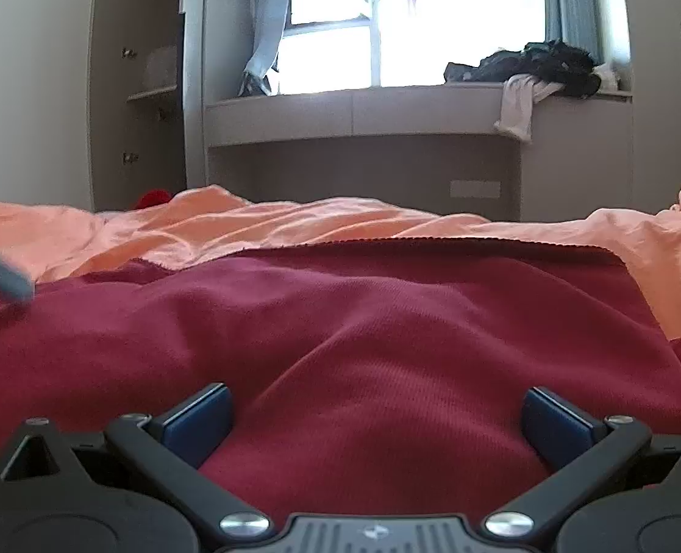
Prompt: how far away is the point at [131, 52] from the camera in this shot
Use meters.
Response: 2.019 meters

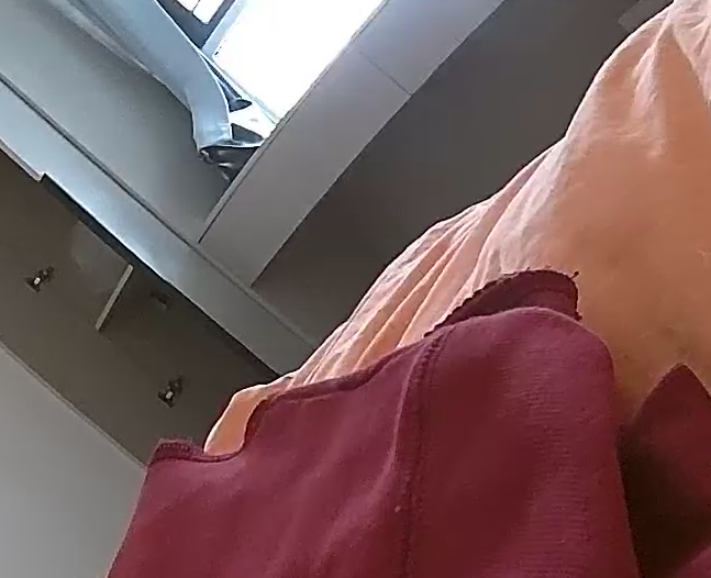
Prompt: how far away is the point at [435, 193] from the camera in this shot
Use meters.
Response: 2.451 meters

